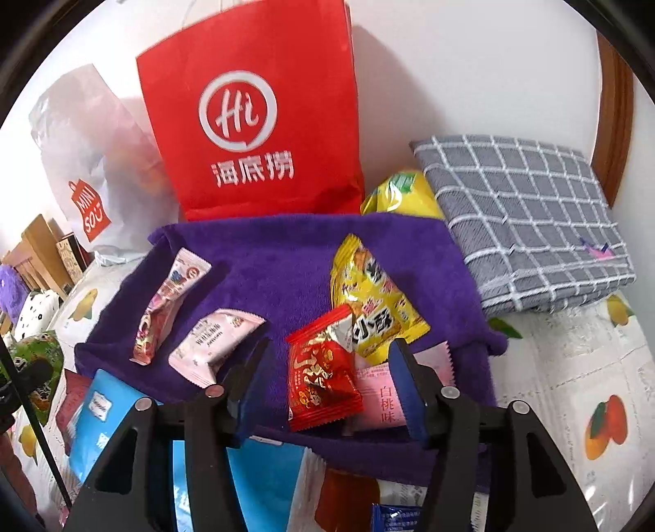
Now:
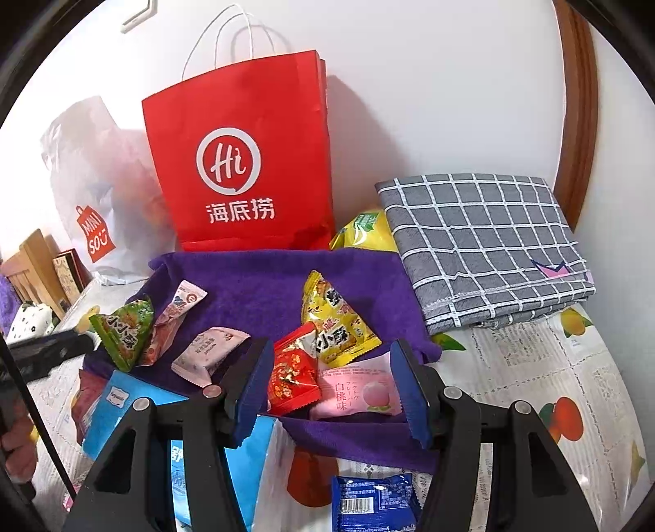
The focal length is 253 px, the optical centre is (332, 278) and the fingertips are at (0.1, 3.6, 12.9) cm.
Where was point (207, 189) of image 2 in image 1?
[213, 146]
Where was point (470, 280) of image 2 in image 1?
[525, 256]
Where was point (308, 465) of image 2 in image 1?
[341, 491]
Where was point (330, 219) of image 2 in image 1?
[360, 178]
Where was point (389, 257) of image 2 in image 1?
[433, 225]
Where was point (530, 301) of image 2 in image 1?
[585, 284]
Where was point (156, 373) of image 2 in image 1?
[152, 370]
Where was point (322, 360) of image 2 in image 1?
[360, 354]
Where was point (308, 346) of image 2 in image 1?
[342, 336]
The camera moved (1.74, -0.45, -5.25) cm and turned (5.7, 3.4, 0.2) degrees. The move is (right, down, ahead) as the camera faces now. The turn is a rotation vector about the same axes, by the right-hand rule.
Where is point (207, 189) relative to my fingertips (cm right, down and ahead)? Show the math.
Match in image 1: (213, 146)
Lens distortion: too large to triangulate
Depth by eye ≈ 27.4 cm
Right of the camera ≈ -15.5 cm
Down from the camera ≈ -11.2 cm
Offset = (right, down, depth) - fingertips = (-15.5, -11.2, 27.4) - (0.1, 3.6, 12.9) = (-15.6, -14.8, 14.5) cm
Between the fingers? no
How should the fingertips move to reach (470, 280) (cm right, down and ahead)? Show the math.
Match in image 1: (525, 256)
Lens distortion: too large to triangulate
Depth by eye ≈ 24.7 cm
Right of the camera ≈ 15.1 cm
Down from the camera ≈ 0.1 cm
Offset = (right, down, depth) - fingertips = (15.1, 0.1, 24.7) - (0.1, 3.6, 12.9) = (15.0, -3.5, 11.8) cm
Between the fingers? no
